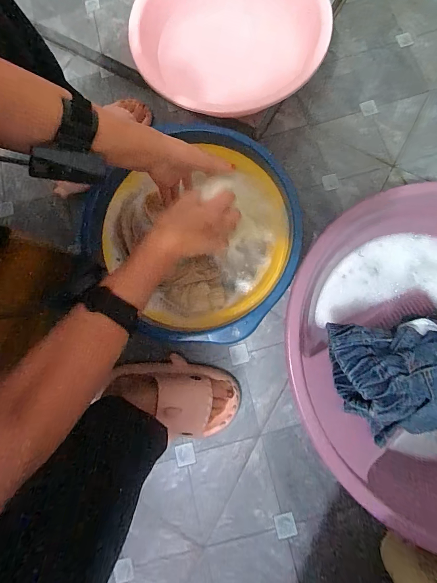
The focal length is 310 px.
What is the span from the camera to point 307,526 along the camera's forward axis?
25.72 inches

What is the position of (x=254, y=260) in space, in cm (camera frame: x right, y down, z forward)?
(6.8, -7.0, 57.4)

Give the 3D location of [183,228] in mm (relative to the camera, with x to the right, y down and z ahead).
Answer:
(-41, -85, 377)

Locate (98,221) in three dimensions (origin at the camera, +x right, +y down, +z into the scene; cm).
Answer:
(-23.5, -15.0, 60.7)

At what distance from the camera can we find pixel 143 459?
0.466 metres

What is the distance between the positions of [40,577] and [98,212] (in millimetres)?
493

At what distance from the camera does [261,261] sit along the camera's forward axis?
1.905ft

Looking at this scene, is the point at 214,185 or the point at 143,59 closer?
the point at 214,185

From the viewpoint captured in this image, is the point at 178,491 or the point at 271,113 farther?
the point at 178,491

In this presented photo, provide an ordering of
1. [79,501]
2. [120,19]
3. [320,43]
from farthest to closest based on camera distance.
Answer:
[120,19] > [320,43] > [79,501]

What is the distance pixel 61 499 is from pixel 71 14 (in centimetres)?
91.6

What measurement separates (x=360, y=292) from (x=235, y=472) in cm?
39.9

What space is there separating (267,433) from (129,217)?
1.553 feet

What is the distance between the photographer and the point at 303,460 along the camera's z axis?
0.655 meters

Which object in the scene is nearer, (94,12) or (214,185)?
(214,185)

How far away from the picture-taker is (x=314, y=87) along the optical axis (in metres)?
0.618

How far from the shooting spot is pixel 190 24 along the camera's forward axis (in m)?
0.505

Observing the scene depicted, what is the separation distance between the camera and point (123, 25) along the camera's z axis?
0.601 m

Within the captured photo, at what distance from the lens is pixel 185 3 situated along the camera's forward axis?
492mm

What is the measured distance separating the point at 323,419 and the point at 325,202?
39.4 centimetres

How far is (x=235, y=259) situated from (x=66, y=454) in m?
0.359

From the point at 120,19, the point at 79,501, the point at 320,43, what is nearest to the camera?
the point at 79,501

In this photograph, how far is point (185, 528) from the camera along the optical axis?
68.0 centimetres
